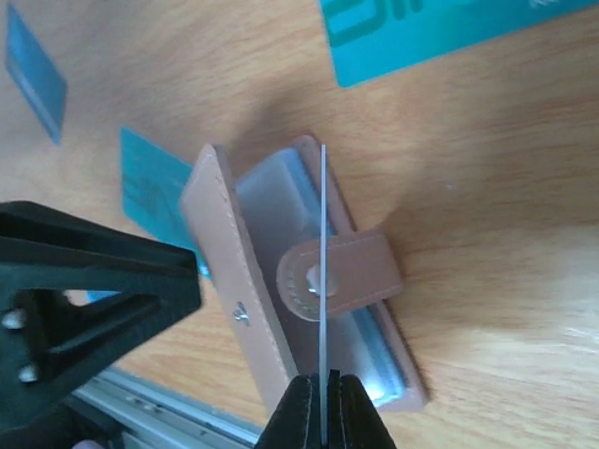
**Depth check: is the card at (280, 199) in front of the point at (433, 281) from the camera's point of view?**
No.

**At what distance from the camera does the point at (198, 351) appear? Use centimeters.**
Roughly 26.9 centimeters.

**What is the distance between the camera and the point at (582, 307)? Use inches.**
Roughly 4.8 inches.

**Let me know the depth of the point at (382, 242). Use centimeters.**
Roughly 15.3 centimeters.

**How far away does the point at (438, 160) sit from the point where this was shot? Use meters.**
Roughly 0.139 meters.

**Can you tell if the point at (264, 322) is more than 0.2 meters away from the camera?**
No.

